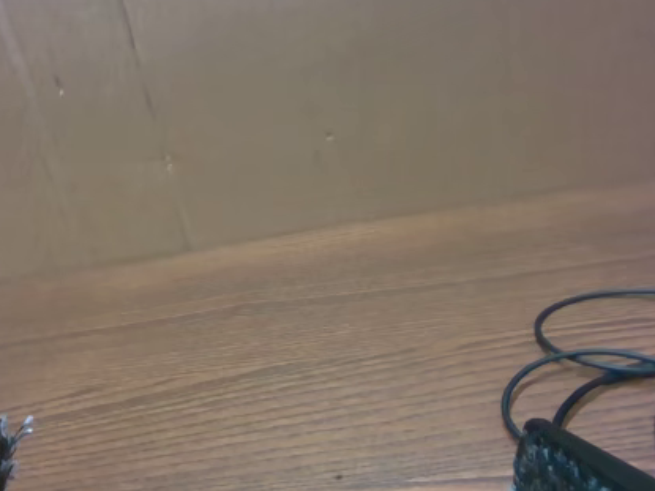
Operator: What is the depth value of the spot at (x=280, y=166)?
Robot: Maybe 23.8 in.
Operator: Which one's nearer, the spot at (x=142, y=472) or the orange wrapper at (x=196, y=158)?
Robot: I can't tell, because I don't see any orange wrapper.
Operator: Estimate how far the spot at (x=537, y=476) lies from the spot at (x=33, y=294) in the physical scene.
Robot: 25.2 in
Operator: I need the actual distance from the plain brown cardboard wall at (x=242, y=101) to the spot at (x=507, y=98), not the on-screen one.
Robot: About 11.5 in apart.
